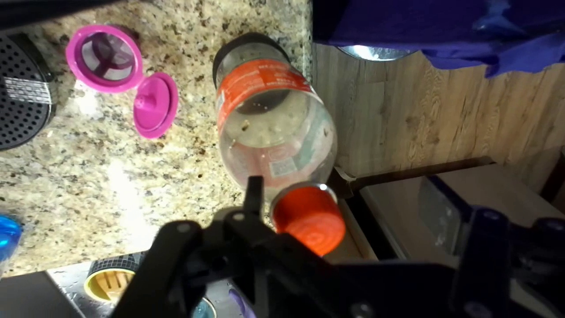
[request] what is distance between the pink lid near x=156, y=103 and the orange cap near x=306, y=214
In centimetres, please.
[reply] about 16.5 cm
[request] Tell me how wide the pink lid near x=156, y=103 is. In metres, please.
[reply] about 0.032 m
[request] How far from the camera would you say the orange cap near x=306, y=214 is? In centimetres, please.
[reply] about 14.5 cm
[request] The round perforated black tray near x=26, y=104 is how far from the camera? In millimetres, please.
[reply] about 270 mm
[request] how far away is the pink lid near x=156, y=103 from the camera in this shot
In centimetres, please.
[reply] about 24.9 cm
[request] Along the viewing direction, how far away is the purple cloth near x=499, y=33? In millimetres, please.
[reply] about 173 mm
